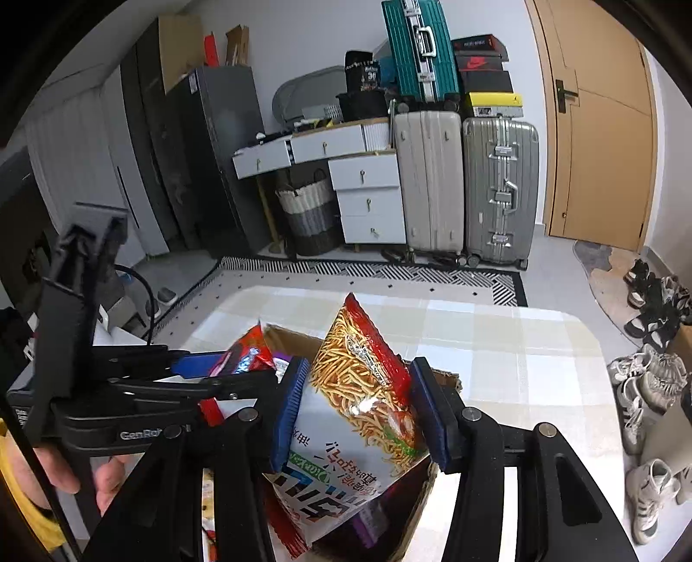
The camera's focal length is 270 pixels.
Q: From where this photo was taken, how far away is the noodle snack bag at x=363, y=415 in cm?
A: 8.8
Q: In three-dimensional space, how far apart are point x=492, y=264 and the noodle snack bag at x=363, y=415 in cm?
A: 139.2
Q: how far is it point x=287, y=151 to point x=209, y=359
[cm]
A: 137.4
Q: From this vantage point, how far off is point x=424, y=248 in cm?
A: 136.6
Q: How much depth separates point x=209, y=359 from point x=287, y=151 in cm?
A: 104.9
